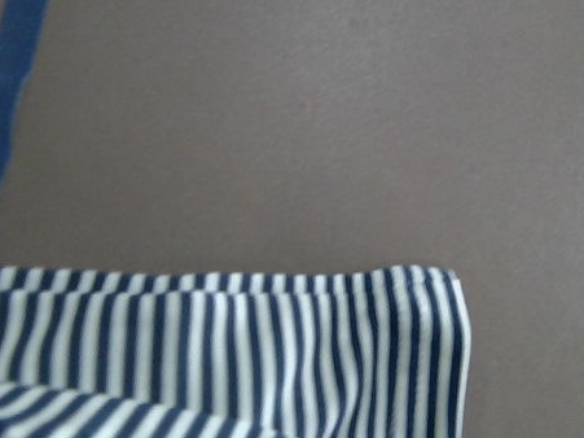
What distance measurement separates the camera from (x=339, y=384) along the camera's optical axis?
16.2cm

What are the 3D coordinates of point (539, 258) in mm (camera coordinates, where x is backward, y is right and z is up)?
(-196, 82, -13)

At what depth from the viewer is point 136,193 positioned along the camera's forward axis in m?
0.16

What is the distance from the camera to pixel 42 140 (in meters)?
0.16

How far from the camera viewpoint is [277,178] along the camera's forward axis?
0.568ft

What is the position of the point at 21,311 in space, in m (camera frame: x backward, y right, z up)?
(-0.145, -0.064, -0.022)

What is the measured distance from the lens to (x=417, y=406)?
0.16 m

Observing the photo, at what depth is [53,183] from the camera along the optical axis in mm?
156

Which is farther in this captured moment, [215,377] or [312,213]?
[312,213]

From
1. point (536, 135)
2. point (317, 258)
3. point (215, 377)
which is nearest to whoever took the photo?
point (215, 377)

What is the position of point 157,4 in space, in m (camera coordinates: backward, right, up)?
(-0.170, -0.038, 0.060)

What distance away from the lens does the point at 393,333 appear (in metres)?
0.17

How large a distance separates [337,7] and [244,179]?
6.3 centimetres

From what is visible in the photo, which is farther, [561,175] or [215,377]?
[561,175]

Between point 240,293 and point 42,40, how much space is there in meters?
0.08

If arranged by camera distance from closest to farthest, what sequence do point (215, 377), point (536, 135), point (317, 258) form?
1. point (215, 377)
2. point (317, 258)
3. point (536, 135)

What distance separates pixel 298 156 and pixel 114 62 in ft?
0.18

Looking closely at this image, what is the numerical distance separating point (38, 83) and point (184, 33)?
0.04m

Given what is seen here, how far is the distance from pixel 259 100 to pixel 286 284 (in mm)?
54

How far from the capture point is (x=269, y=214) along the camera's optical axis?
17.1 centimetres

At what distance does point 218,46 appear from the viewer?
174 millimetres

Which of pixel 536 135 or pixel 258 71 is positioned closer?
pixel 258 71

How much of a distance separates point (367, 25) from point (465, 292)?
90 mm
